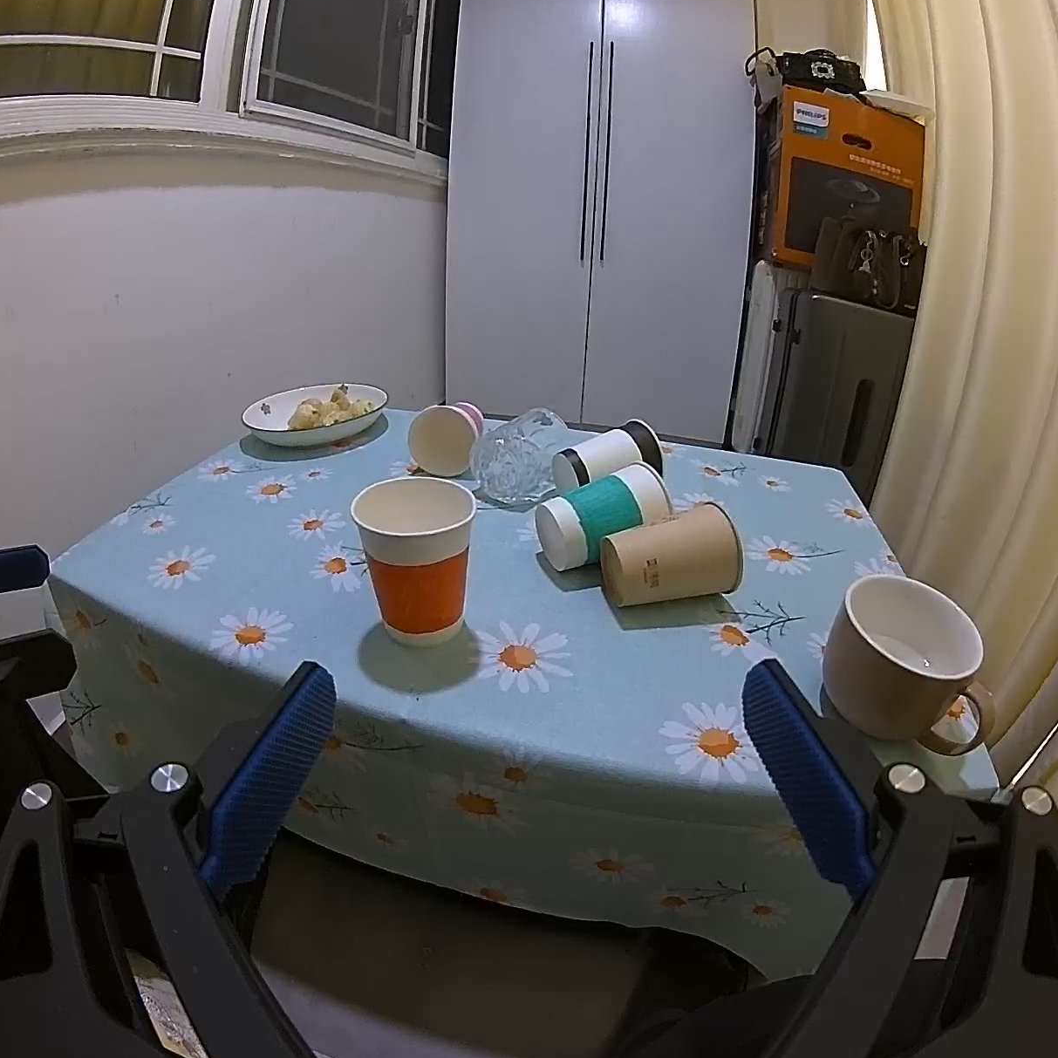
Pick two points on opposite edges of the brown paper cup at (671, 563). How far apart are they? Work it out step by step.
Actual size ≈ 5.6 cm
Opposite edges: (666, 519), (676, 598)
Size in the image = √((676 − 666)² + (598 − 519)²) = 80 px
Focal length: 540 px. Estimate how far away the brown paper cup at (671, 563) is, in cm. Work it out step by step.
Distance from the camera = focal length × actual size ÷ size in the image = 540 × 5.6 ÷ 80 = 37.8 cm
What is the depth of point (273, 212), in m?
0.881
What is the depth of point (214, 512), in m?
0.475
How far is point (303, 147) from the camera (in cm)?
87.4
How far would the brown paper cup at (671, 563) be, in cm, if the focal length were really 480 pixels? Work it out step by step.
Distance from the camera = focal length × actual size ÷ size in the image = 480 × 5.6 ÷ 80 = 33.6 cm
